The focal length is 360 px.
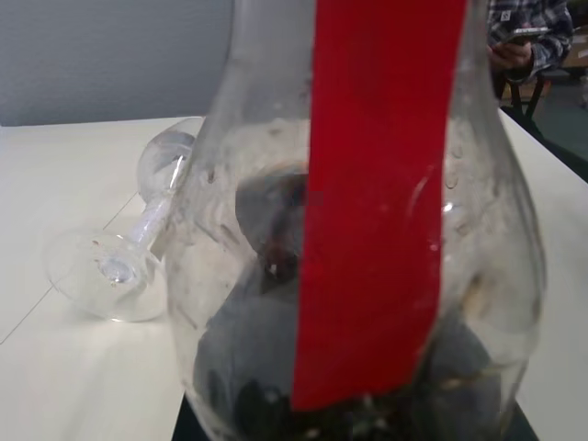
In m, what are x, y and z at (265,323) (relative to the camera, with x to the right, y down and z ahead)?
(-0.006, 0.020, 0.072)

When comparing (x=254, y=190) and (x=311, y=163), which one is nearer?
(x=311, y=163)

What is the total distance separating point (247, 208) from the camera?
112 mm

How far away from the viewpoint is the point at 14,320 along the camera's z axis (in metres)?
0.243

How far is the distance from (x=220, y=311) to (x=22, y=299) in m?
0.257

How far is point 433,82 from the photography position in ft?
0.247

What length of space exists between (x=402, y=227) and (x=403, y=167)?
0.041ft

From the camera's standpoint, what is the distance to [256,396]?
62 mm

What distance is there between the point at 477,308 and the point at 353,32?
118 millimetres

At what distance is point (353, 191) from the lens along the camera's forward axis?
76 millimetres

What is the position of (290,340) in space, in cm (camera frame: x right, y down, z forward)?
(-0.1, 2.2, 6.7)

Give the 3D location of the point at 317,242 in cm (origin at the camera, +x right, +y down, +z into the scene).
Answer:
(0.4, 0.4, 7.4)

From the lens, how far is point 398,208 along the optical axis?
0.076 m

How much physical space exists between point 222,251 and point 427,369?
9.6 cm

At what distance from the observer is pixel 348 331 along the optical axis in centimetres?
6.7

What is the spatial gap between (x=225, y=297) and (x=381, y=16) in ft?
0.225

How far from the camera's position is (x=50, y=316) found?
247 mm

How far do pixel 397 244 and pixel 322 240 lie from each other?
16 mm

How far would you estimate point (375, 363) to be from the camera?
6.5cm

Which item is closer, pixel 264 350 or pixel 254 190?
pixel 264 350
